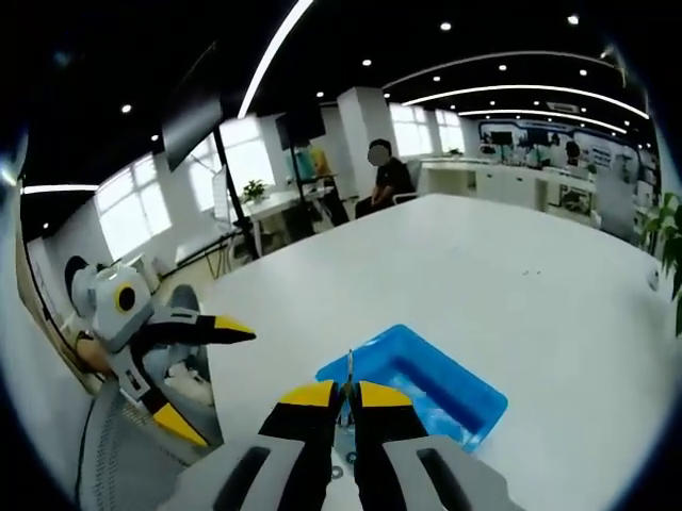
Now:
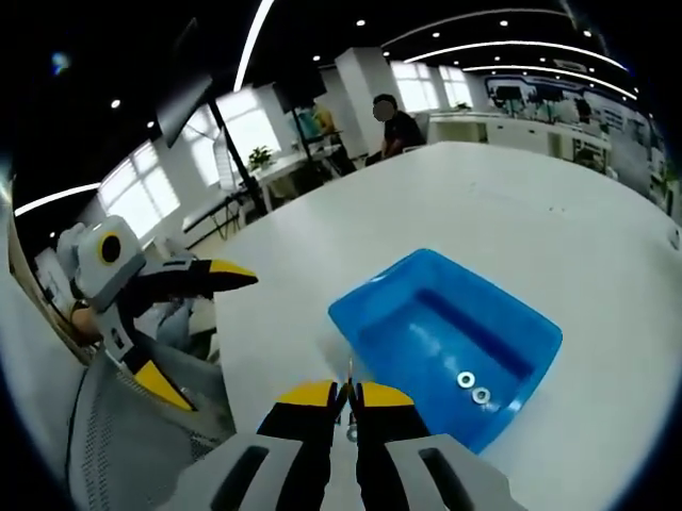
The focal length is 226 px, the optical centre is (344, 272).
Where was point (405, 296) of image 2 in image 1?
[381, 362]
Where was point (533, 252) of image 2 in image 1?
[502, 320]
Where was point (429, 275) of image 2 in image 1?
[403, 345]
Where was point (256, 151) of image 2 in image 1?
[251, 183]
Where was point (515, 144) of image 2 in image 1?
[502, 192]
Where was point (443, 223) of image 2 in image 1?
[422, 289]
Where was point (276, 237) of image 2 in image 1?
[265, 286]
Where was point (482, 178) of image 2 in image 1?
[464, 239]
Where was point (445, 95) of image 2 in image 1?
[439, 139]
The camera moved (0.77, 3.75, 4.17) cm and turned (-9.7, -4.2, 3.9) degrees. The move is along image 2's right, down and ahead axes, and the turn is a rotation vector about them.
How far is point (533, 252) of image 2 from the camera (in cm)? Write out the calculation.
Same point in image 1: (502, 320)
Lens distortion: too large to triangulate
Estimated depth ≈ 23.2 cm
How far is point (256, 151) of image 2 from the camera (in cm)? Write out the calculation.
Same point in image 1: (251, 183)
Lens distortion: too large to triangulate
Estimated depth ≈ 261.3 cm
